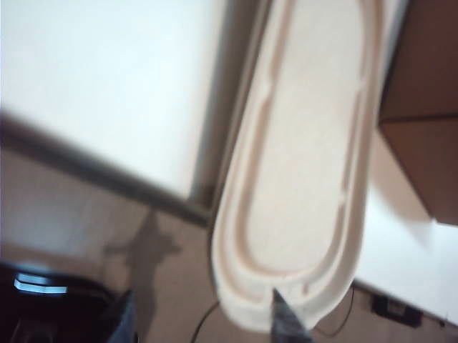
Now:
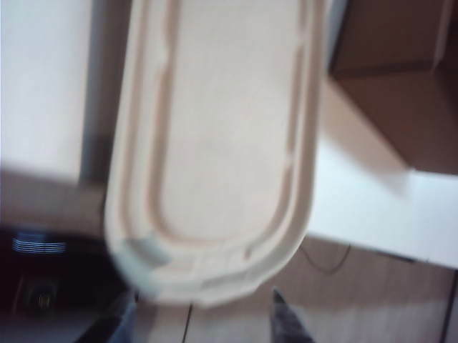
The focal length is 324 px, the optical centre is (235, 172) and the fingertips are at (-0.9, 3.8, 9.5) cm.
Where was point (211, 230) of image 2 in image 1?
[278, 261]
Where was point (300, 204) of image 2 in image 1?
[350, 243]
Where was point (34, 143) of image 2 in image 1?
[163, 161]
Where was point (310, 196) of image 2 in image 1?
[360, 235]
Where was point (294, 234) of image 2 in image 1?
[345, 273]
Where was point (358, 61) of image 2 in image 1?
[402, 110]
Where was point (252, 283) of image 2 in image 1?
[310, 319]
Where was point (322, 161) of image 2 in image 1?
[370, 203]
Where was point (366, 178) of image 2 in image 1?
[397, 225]
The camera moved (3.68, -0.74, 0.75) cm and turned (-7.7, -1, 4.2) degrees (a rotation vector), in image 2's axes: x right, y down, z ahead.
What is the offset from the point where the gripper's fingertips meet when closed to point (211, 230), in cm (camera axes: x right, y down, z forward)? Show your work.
In image 1: (278, 261)
Lens distortion: small
Without the rotation = (278, 261) rotated by (7.7, 1, -4.2) degrees = (287, 212)
Disparity in x = 287 − 211 = 76 px
Pixels from centre = 287 − 235 = 52 px
Depth = (focal length × move right − pixels from centre × move ahead) ÷ disparity = (324 × 3.68 − 52 × 0.75) ÷ 76 = (1192.32 − 39) ÷ 76 = 1153.32 ÷ 76 = 15.2 cm
Right of the camera = (x − centre x) × depth ÷ focal length = (211 − 235) × 15.2 ÷ 324 = -1.1 cm
Down from the camera = (y − centre y) × depth ÷ focal length = (230 − 172) × 15.2 ÷ 324 = 2.7 cm
Offset = (right, down, depth) − fingertips = (-1.1, 2.7, 15.2) − (-0.9, 3.8, 9.5) = (-0.2, -1.1, 5.7) cm
Would the fingertips close on that exact spot? no
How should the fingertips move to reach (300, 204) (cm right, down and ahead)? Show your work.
In image 1: (350, 243)
Lens distortion: small
Without the rotation = (350, 243) rotated by (7.7, 1, -4.2) degrees = (357, 190)
Disparity in x = 357 − 300 = 57 px
Pixels from centre = 357 − 235 = 122 px
Depth = (focal length × move right − pixels from centre × move ahead) ÷ disparity = (324 × 3.68 − 122 × 0.75) ÷ 57 = (1192.32 − 91.5) ÷ 57 = 1100.82 ÷ 57 = 19.3 cm
Right of the camera = (x − centre x) × depth ÷ focal length = (300 − 235) × 19.3 ÷ 324 = 3.9 cm
Down from the camera = (y − centre y) × depth ÷ focal length = (204 − 172) × 19.3 ÷ 324 = 1.9 cm
Offset = (right, down, depth) − fingertips = (3.9, 1.9, 19.3) − (-0.9, 3.8, 9.5) = (4.8, -1.9, 9.8) cm
Would the fingertips close on that exact spot? no
